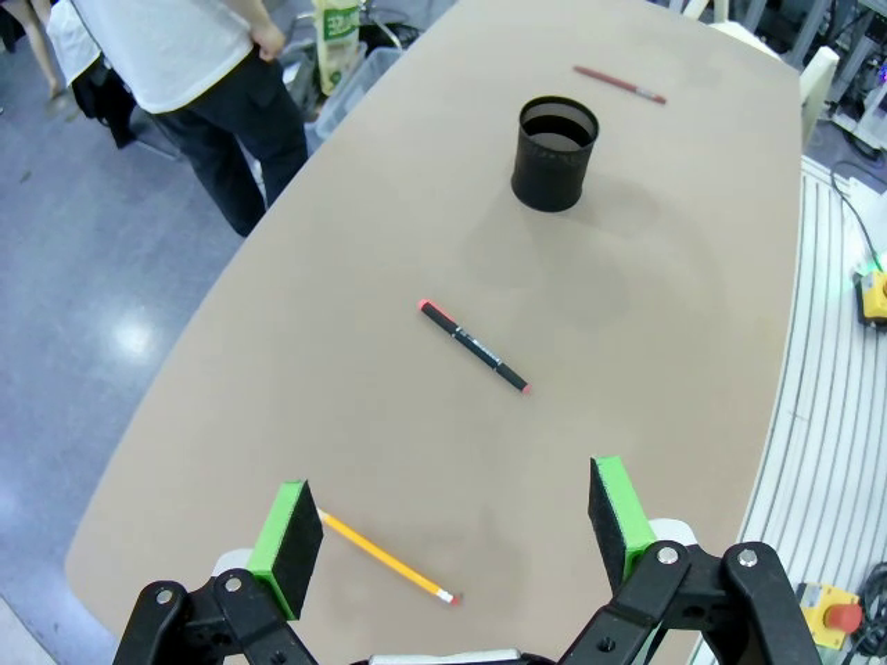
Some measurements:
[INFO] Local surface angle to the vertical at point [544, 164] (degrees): 1
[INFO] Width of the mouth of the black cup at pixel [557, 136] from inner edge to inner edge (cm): 7.6
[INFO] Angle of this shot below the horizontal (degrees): 67
